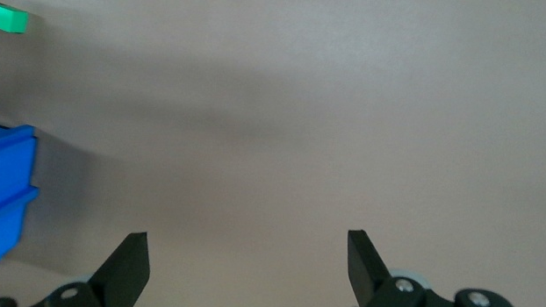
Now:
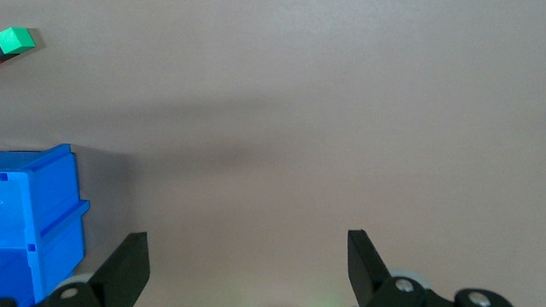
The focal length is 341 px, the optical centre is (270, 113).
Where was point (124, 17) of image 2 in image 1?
[126, 19]
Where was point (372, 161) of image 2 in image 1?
[332, 231]
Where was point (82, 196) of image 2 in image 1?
[33, 183]
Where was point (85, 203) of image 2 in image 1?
[34, 190]
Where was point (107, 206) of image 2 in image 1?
[56, 199]
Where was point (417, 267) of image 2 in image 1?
out of view
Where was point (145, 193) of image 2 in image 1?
[98, 197]
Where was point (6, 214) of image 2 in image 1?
out of view
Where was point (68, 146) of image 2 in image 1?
[32, 129]
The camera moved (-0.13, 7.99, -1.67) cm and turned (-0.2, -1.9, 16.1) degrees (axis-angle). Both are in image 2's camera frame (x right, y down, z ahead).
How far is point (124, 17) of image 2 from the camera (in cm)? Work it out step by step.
Match in image 1: (126, 19)
Lens distortion: small
Corrected for the turn = (126, 19) rotated by (0.2, 1.9, -16.1) degrees = (119, 61)
Parallax in y = 61 - 17 = 44 px
Pixels from centre = 61 - 113 = -52 px
Depth = (focal length * move down - pixels from centre * move ahead) / parallax = (341 * 7.99 - (-52) * (-1.67)) / 44 = (2724.59 - 86.84) / 44 = 2637.75 / 44 = 59.9 cm
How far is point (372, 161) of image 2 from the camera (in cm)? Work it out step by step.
Match in image 1: (332, 231)
Lens distortion: small
Corrected for the turn = (332, 231) rotated by (0.2, 1.9, -16.1) degrees = (374, 207)
Parallax in y = 207 - 161 = 46 px
Pixels from centre = 207 - 113 = 94 px
Depth = (focal length * move down - pixels from centre * move ahead) / parallax = (341 * 7.99 - 94 * (-1.67)) / 46 = (2724.59 - (-156.98)) / 46 = 2881.57 / 46 = 62.6 cm
